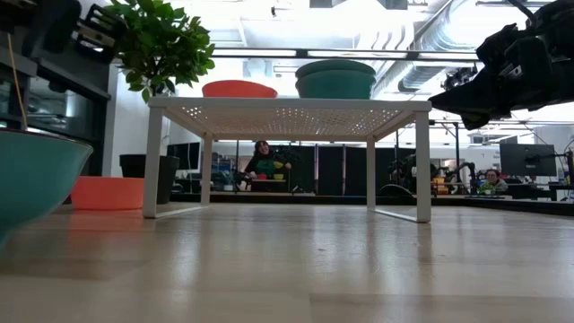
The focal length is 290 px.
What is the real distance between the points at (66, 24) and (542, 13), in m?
0.572
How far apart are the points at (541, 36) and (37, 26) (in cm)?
57.8
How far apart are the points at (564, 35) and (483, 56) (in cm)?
8.7
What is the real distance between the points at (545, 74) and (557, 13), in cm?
14.5
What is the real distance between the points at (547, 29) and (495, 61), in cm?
6.8
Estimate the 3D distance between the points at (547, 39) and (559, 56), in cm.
3.2
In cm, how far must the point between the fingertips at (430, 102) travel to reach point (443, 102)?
1.8
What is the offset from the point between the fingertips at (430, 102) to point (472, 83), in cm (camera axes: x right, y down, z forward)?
4.4, -2.0, -2.6
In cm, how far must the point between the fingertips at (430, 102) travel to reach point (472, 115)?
6.1
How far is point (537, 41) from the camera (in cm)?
31.8
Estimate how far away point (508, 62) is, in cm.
38.1
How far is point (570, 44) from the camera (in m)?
0.377
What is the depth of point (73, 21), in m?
0.279
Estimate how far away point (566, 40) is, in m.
0.375
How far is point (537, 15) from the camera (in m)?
0.403
